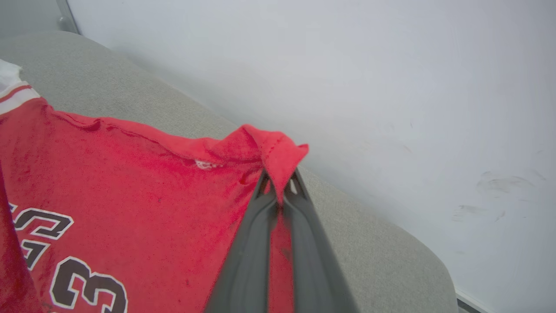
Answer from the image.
Can you tell how far point (213, 25) is from the camera, in mm?
about 499 mm

How far does the camera sit from point (395, 278), in mm?
about 324 mm

Using depth, how far is point (395, 278) from point (461, 170), in mm?
about 270 mm

What's the distance to point (461, 170) from the camera position, in mm?
about 424 mm

Which one is farther, camera-wise: point (503, 116) or point (128, 92)?
point (128, 92)

